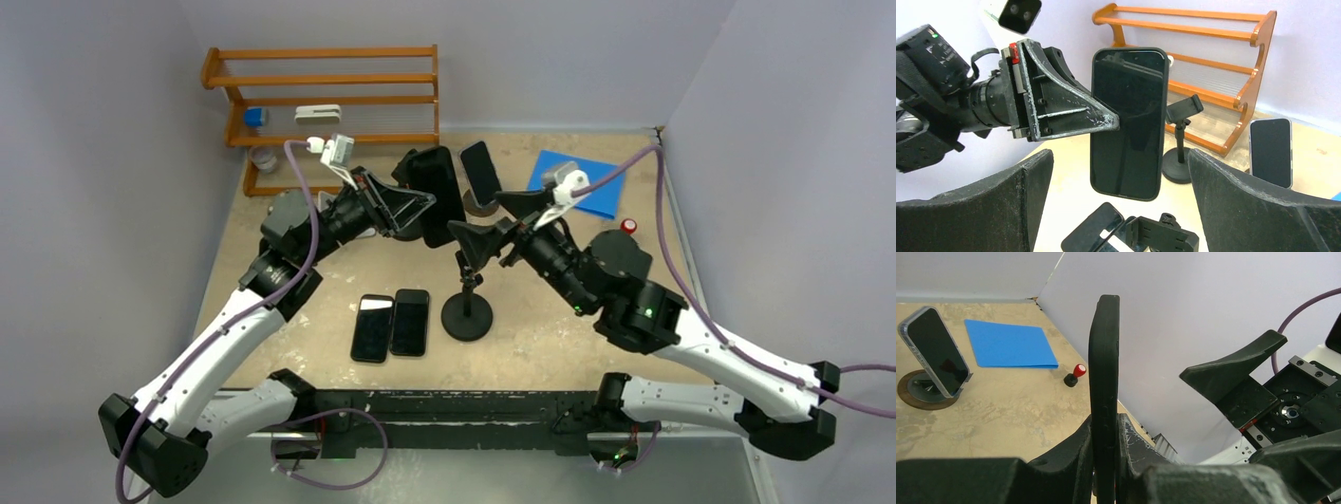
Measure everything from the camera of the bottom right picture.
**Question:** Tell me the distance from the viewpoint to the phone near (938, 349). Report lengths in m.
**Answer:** 0.363 metres

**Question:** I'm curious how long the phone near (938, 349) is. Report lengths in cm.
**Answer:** 14.4 centimetres

